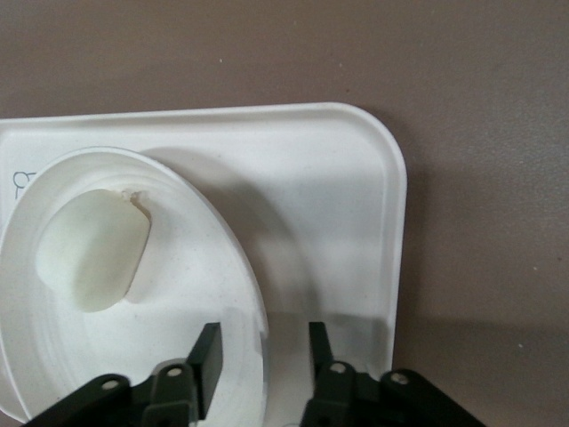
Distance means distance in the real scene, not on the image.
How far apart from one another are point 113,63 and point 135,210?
0.095 metres

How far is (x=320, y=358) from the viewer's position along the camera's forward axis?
12.5cm

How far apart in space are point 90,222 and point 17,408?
19.9 centimetres

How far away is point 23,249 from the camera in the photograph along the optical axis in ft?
0.776

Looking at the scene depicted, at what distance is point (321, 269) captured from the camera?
0.167 meters

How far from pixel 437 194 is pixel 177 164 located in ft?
0.453

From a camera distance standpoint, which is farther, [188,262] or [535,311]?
[188,262]

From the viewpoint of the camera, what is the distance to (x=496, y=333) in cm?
14.0

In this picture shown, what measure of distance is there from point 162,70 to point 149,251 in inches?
4.19

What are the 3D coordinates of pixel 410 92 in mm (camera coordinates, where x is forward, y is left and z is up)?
(147, -53, 52)

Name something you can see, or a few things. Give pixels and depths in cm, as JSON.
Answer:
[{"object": "tray", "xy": [328, 196], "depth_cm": 16.3}, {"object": "bun", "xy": [93, 249], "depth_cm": 17.0}, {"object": "plate", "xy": [195, 294], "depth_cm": 19.7}]

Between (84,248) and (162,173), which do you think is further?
(162,173)

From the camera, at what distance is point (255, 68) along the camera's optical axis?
0.174 meters

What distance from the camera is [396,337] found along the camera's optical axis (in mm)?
157

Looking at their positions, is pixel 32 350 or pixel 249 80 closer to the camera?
pixel 249 80

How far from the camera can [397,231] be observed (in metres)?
0.150

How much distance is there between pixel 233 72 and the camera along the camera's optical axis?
0.179 meters

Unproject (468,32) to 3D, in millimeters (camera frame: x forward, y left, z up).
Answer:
(137, -73, 73)
